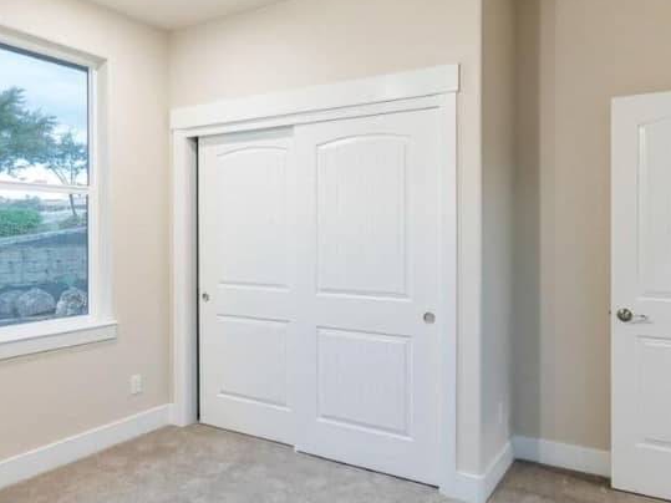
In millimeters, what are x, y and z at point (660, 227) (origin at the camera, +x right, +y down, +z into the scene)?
(1623, -120, 3069)

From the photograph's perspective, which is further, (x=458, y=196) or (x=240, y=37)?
(x=240, y=37)

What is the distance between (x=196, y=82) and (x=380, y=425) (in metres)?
2.50

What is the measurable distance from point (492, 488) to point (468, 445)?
31 cm

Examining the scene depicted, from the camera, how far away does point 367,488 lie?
3.10m

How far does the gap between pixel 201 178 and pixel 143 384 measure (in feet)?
4.76

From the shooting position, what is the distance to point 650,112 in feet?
10.1

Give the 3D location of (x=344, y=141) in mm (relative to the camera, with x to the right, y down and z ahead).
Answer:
(42, -627, 3387)

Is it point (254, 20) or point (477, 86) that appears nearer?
point (477, 86)

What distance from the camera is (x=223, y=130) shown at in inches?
151

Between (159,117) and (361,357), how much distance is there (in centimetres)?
214

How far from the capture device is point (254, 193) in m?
3.80

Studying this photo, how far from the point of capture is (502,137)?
332 cm

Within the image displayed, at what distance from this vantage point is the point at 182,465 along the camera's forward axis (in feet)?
11.0

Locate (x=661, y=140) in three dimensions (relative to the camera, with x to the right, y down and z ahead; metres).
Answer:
(1.62, -0.56, 3.07)

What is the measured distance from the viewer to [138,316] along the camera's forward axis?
387 centimetres

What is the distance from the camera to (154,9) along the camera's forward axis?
3641 mm

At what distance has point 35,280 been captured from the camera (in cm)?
338

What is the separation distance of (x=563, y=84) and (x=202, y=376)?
295 cm

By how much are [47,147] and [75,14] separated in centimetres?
80

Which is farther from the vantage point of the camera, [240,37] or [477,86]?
[240,37]
